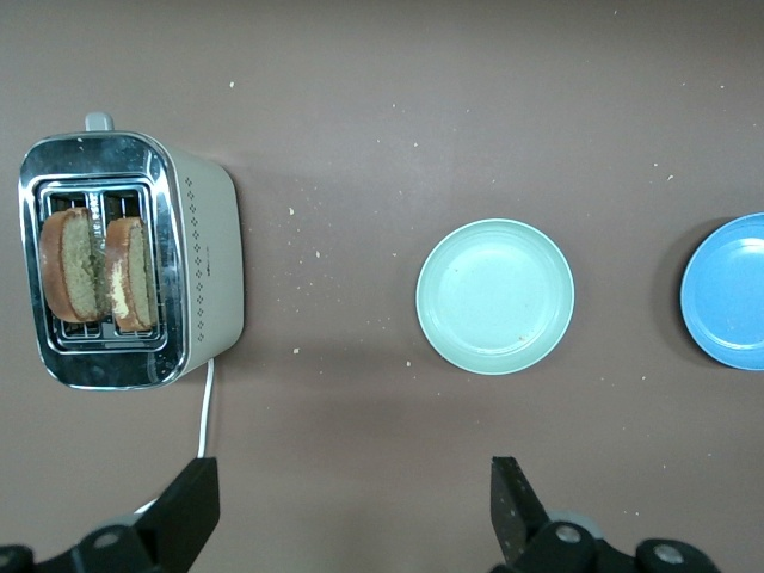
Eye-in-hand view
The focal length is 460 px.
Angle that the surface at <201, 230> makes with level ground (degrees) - 90 degrees
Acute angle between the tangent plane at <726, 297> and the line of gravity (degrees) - 89 degrees
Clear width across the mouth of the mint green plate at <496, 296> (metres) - 0.18 metres
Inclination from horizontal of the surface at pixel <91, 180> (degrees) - 6 degrees
